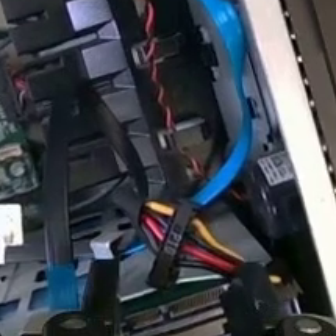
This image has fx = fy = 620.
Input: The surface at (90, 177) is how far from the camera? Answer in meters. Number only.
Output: 0.260
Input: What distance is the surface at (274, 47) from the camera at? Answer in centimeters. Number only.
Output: 18.2
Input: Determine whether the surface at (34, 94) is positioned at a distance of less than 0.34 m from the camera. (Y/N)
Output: Y
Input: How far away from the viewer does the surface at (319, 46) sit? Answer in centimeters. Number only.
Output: 18.3
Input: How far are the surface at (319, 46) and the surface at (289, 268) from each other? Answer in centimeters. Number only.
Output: 8.4
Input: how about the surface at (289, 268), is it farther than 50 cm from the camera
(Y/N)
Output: N
